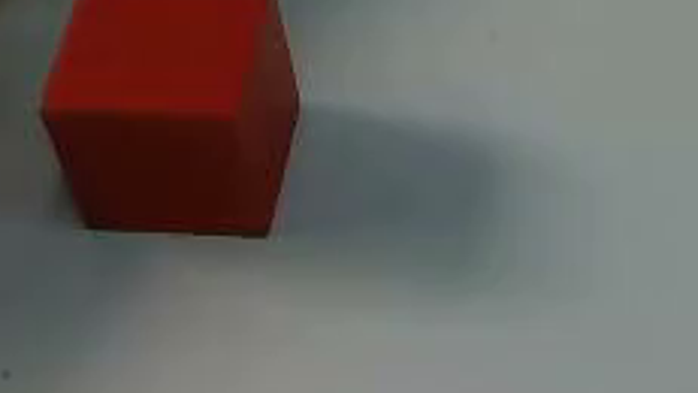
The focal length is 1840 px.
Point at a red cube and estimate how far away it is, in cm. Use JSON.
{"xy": [170, 101], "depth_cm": 45.1}
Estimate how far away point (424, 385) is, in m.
0.459
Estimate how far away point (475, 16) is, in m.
0.538
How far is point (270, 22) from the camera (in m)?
0.477
